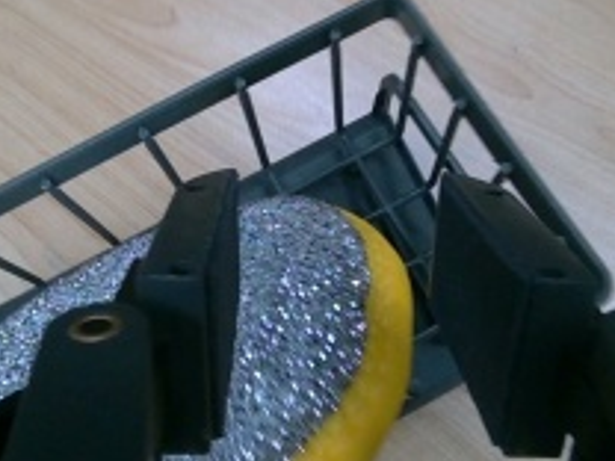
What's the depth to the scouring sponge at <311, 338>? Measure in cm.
12.2
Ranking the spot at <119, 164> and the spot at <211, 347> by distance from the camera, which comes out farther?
spot at <119, 164>
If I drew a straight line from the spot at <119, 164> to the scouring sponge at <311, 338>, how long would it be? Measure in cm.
17.1
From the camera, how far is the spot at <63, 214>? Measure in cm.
26.1
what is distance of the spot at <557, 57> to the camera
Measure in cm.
26.6
